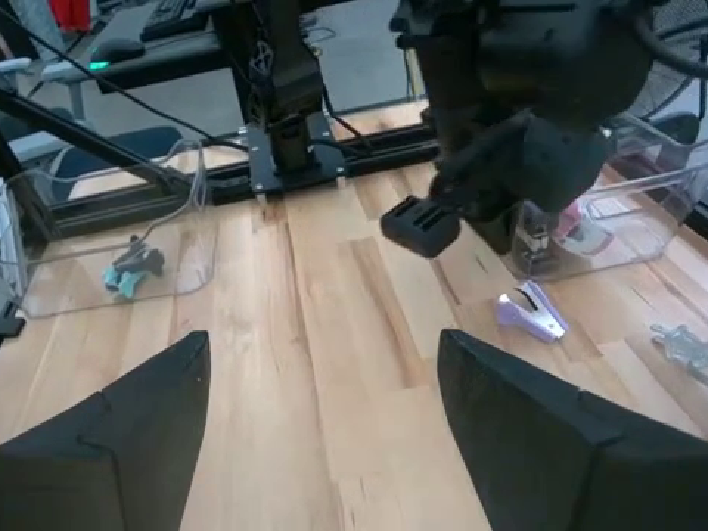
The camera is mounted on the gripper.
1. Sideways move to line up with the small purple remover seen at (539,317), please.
right: 0.205 m
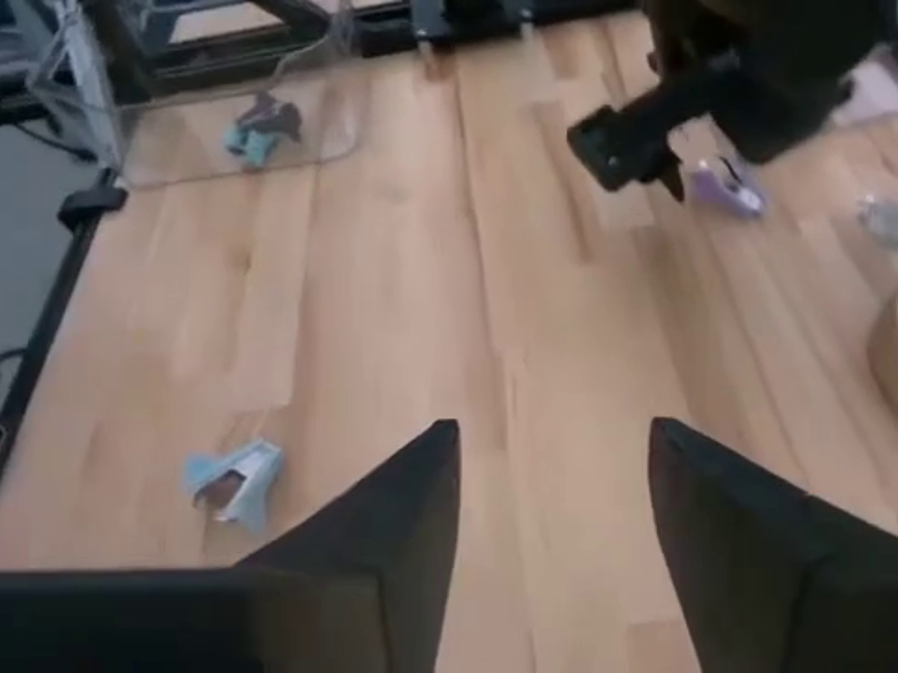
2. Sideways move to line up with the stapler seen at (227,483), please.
left: 0.176 m
